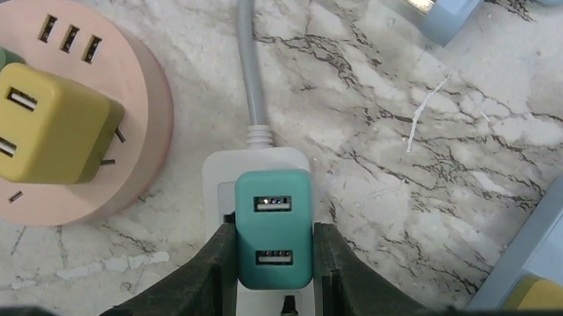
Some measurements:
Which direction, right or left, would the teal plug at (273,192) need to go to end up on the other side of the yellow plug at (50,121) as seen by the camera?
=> left
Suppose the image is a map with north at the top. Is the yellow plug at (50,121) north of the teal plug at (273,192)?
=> yes
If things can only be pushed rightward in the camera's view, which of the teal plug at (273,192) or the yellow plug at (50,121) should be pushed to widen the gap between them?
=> the teal plug
